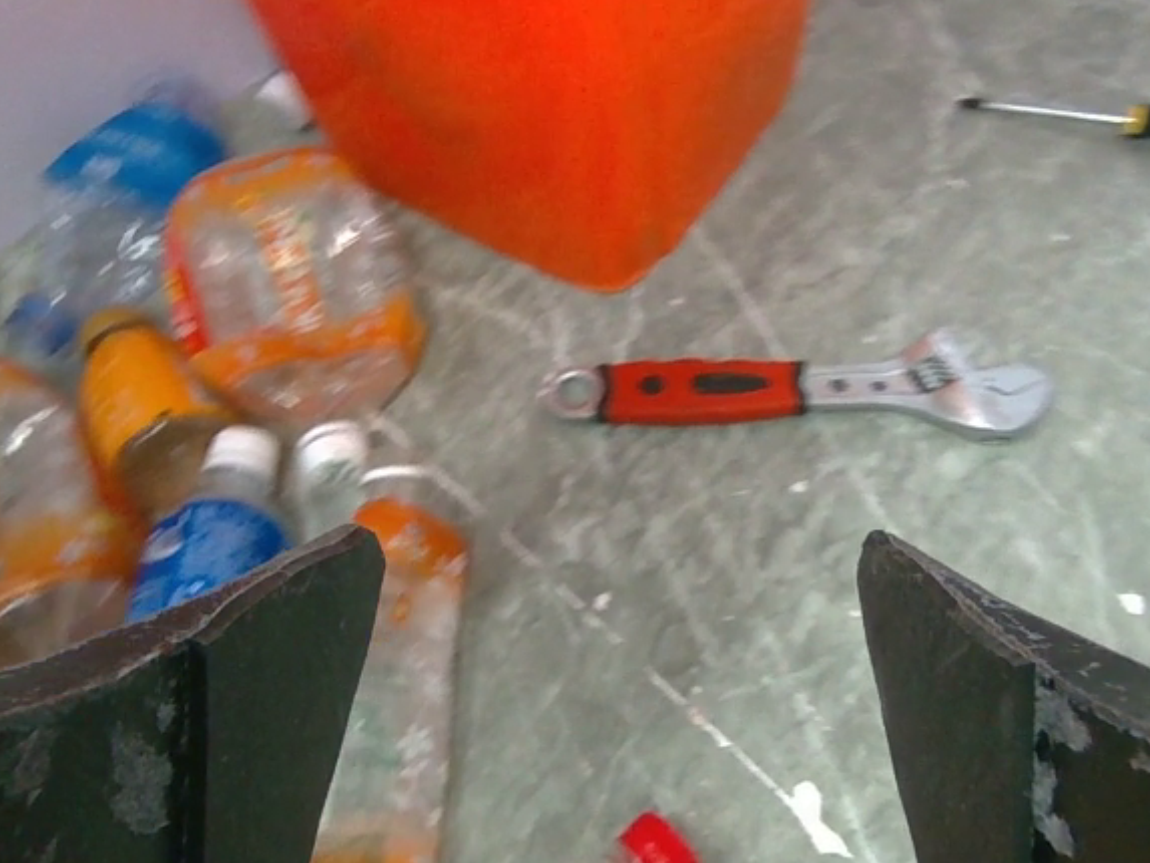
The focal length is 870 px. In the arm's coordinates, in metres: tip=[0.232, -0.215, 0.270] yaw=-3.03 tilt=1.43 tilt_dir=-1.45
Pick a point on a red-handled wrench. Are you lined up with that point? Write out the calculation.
Red-handled wrench: at (787, 388)
Going straight down, the gripper lands at: (671, 792)
Gap right in the image ~ 0.061 m
Gap up in the image ~ 0.190 m
Image right, in the arm's axes = (cos(yaw), sin(yaw)) = (cos(-3.03), sin(-3.03)) = (-0.994, -0.111)
Image up, in the arm's axes = (-sin(yaw), cos(yaw)) = (0.111, -0.994)
Move = gap right * image right + gap up * image up = 0.061 * (-0.994, -0.111) + 0.190 * (0.111, -0.994) = (-0.040, -0.196) m
Goal = tip + move = (0.232, -0.215) + (-0.040, -0.196) = (0.192, -0.411) m
Distance to move = sqrt((-0.040)**2 + (-0.196)**2) = 0.200 m
Lined up (within 0.02 m)? 0.200 >= 0.02, so no
